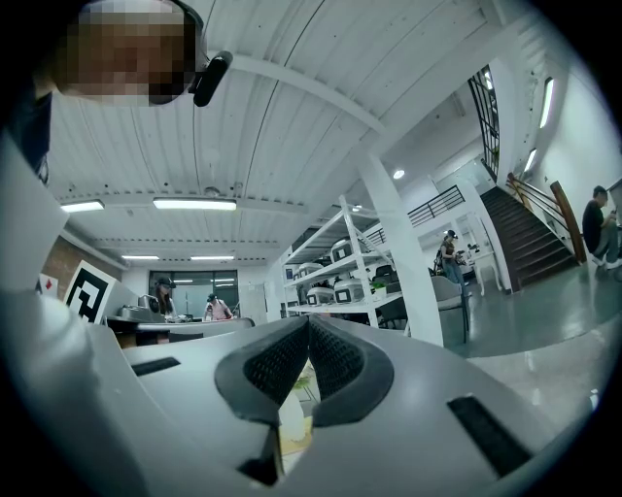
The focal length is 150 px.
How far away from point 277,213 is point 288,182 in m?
0.60

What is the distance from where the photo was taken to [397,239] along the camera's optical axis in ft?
4.25

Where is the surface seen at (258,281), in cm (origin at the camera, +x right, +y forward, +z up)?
(-198.4, 525.5, -135.2)

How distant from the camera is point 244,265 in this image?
17.338 feet

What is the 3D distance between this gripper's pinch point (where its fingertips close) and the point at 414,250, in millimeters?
1469

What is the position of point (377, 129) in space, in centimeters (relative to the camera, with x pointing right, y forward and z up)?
(75.1, 131.6, 131.6)

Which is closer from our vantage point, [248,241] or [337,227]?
[337,227]

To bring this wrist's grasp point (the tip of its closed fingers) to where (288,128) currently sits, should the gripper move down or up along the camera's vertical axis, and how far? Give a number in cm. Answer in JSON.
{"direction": "up", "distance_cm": 136.4}

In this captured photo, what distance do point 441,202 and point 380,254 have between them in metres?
6.02

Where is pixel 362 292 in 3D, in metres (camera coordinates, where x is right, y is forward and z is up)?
(0.543, 1.477, -0.497)

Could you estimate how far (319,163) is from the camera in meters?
1.94

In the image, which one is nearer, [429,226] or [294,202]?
[294,202]

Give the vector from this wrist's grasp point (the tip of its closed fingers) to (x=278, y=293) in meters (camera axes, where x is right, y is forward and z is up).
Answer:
(-1.196, 5.126, -1.715)

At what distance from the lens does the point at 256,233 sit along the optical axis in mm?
3641

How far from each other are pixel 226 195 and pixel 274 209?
2.746 ft

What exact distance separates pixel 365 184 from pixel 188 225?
3512 millimetres

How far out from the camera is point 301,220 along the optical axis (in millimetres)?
3191

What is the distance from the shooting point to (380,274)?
8.028 feet

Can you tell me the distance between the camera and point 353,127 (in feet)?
4.75

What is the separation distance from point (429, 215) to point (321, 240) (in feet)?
19.09

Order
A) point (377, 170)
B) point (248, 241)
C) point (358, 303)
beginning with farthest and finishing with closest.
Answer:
point (248, 241), point (377, 170), point (358, 303)

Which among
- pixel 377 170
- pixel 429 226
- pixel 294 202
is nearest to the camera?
pixel 377 170

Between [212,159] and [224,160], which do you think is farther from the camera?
[224,160]

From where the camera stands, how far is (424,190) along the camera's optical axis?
5312 mm

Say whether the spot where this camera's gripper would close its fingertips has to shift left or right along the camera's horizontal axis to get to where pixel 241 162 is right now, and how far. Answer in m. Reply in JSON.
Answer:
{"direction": "left", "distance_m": 0.895}

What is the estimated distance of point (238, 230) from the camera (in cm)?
331.5

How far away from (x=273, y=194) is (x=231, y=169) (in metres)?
0.82
